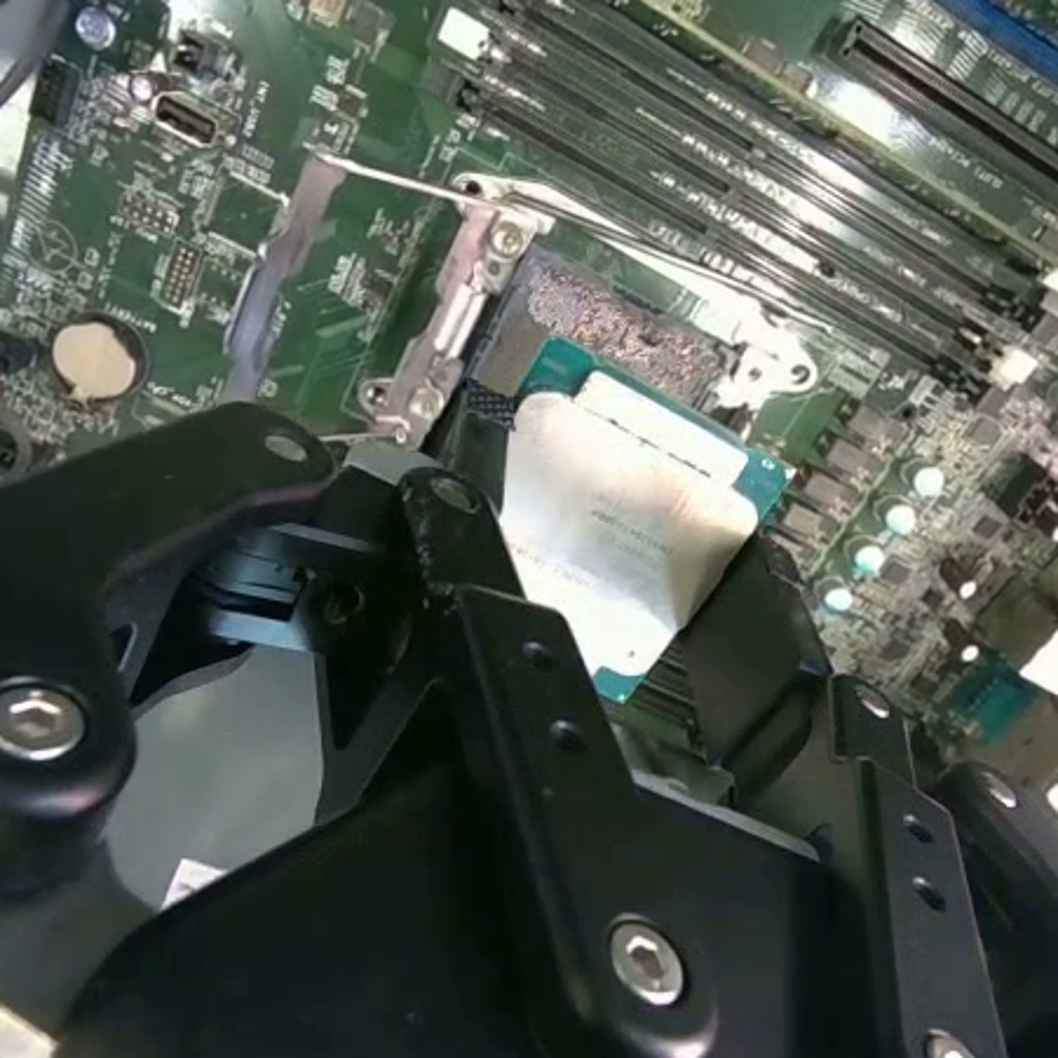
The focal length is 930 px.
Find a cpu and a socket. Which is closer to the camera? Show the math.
Cpu: at (615, 529), depth ≈ 15.1 cm
Socket: at (615, 317), depth ≈ 23.2 cm
Depths: 15.1 < 23.2
Closer to the camera: cpu
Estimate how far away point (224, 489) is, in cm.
9.5
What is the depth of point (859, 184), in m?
0.22
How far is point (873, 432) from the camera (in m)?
0.24
